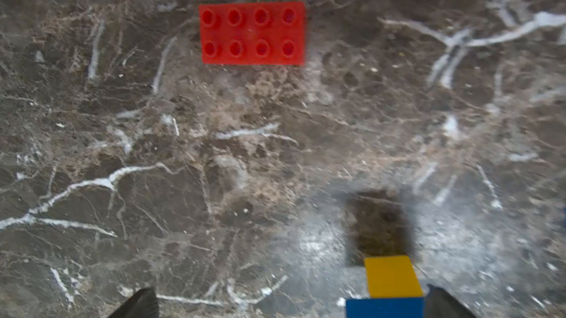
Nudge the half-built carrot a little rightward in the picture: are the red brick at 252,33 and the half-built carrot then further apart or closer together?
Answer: Further apart
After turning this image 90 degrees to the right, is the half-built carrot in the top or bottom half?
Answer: Bottom
